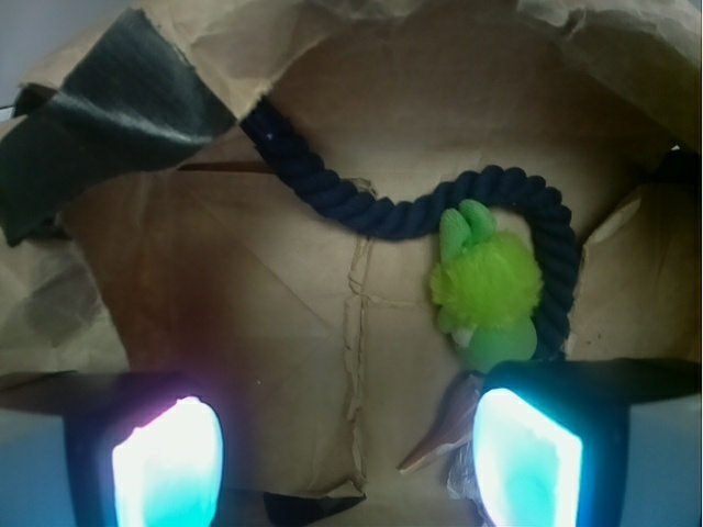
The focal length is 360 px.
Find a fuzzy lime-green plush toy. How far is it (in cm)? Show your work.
Location: (487, 277)
Edges: (477, 370), (492, 215)
Size in the image = sqrt((492 - 477)^2 + (370 - 215)^2) = 156 px
True size ≈ 6.7 cm
Depth = focal length * true size / size in the image = 360 * 6.7 / 156 = 15.5 cm
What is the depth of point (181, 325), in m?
0.172
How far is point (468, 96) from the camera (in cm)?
14.9
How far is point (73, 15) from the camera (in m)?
0.175
